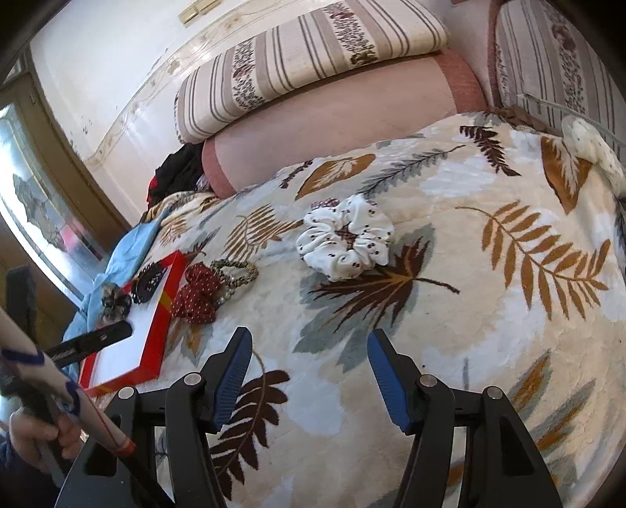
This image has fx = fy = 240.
How far does the red dotted scrunchie at pixel (198, 293) lie from the point of view of this shot?
Around 10.4 inches
The red-rimmed white tray at pixel (157, 336) — depth?
Around 10.7 inches
Range to the white dotted scrunchie at pixel (346, 238)?
Around 8.5 inches
Can you tell how far the grey scrunchie at pixel (116, 303) is from the camera?
Around 14.7 inches
How far does the camera sit from the spot at (470, 221)?
Around 7.9 inches
Compute the depth of the spot at (437, 131) in camera coordinates.
Around 14.6 inches
Work out how far the spot at (152, 229) is from the camera's viewpoint.
Around 25.1 inches
